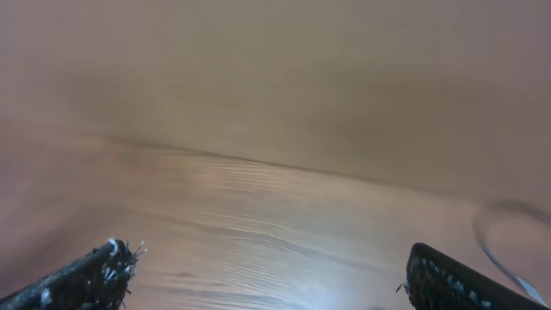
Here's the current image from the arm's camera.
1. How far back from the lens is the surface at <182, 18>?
37.1 cm.
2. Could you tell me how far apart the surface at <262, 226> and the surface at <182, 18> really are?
38.0 cm.
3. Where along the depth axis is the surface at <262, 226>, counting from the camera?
54.4 cm.
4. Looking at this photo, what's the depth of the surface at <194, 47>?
40.9 cm.
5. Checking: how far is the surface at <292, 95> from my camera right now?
43.8 cm.
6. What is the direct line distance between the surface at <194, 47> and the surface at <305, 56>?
16.5 cm.
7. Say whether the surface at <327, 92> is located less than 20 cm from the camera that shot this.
No.
